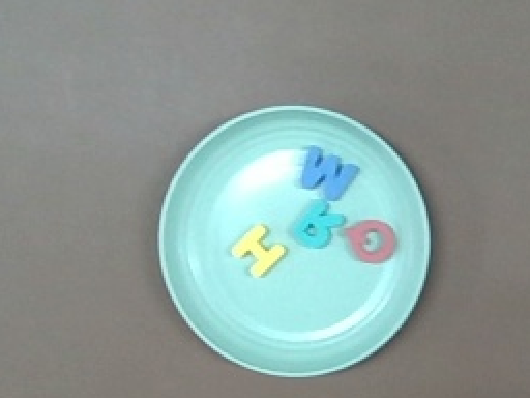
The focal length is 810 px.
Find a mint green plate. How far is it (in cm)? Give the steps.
Location: (288, 320)
Edges: (158, 242), (431, 242)
Apparent size = 431 - 158 = 273 px
Actual size: about 20.2 cm
Depth = focal length * actual size / apparent size = 810 * 20.2 / 273 = 59.9 cm
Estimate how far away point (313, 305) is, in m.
0.618
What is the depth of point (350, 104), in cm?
59.6
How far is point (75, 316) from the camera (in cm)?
63.5
